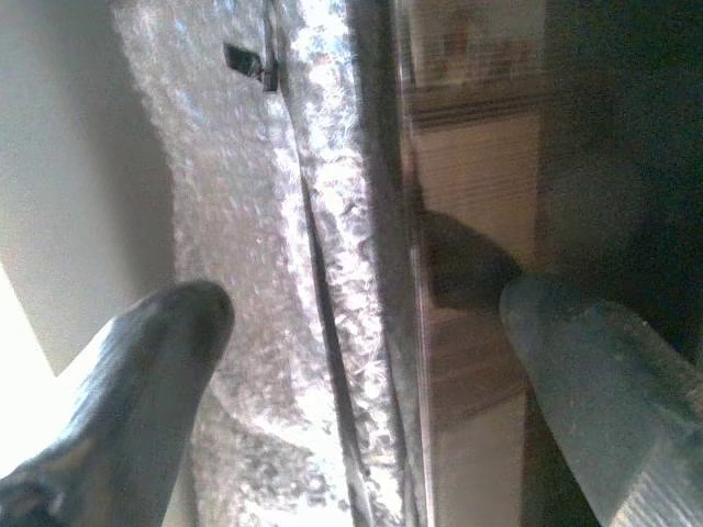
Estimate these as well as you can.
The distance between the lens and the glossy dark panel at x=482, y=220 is 9.8 cm.
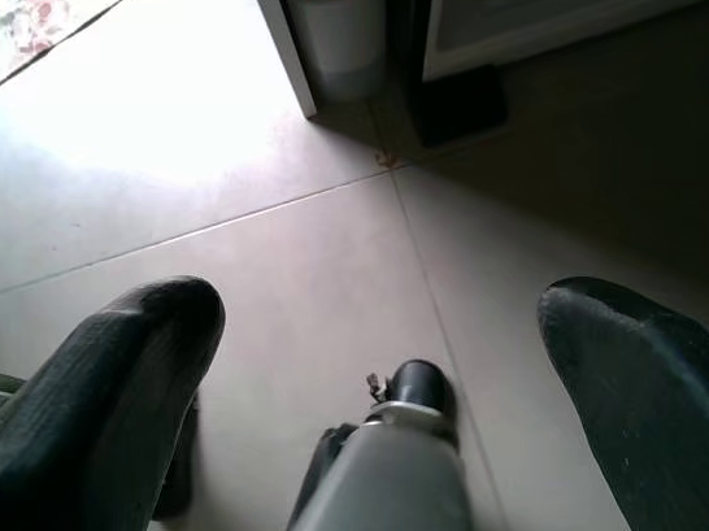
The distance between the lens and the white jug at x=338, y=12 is 47.3 cm.
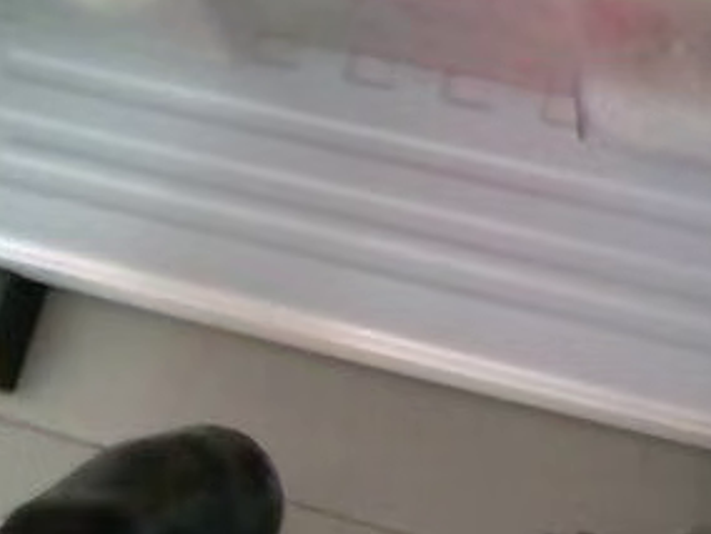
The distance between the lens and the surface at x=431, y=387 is 55.3 cm.
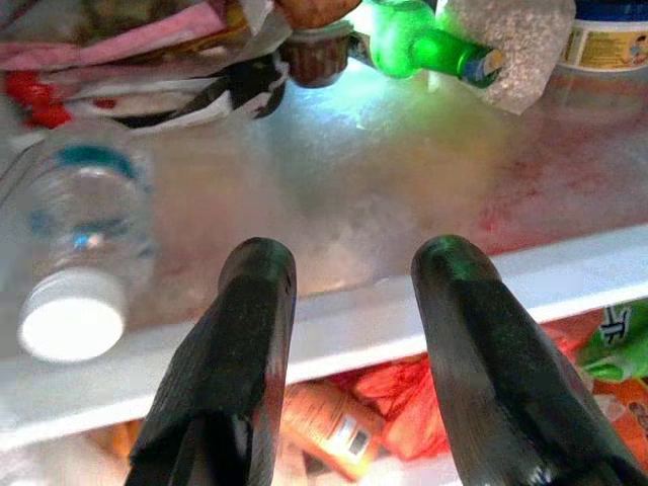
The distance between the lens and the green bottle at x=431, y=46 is 33.6 cm.
